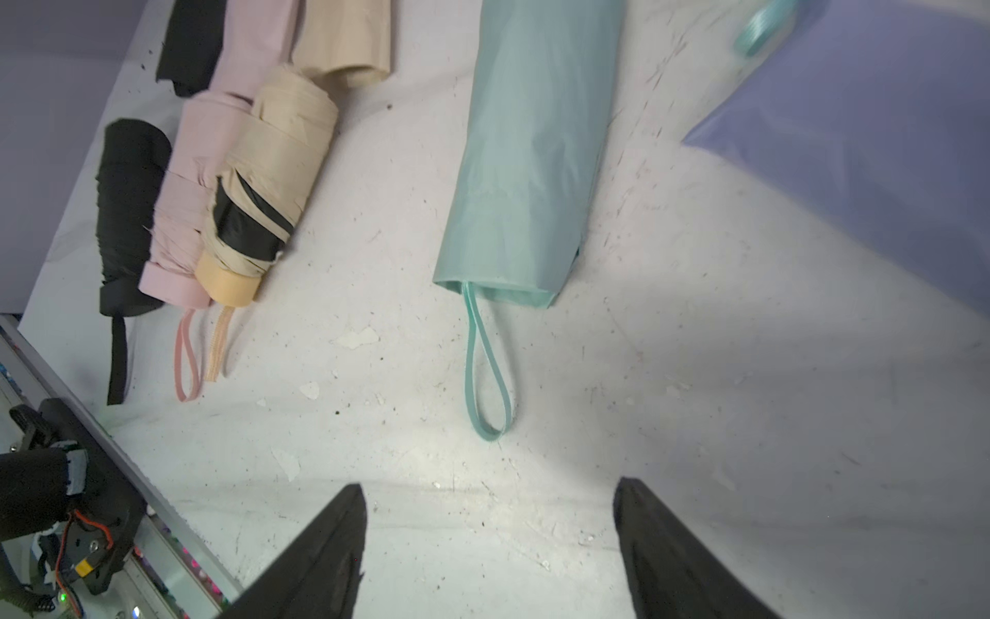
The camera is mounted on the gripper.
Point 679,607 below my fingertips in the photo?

yes

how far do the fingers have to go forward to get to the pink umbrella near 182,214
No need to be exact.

20 cm

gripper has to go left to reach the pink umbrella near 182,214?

yes

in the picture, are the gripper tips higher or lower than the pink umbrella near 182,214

lower

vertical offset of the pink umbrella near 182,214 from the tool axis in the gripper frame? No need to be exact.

3 cm up

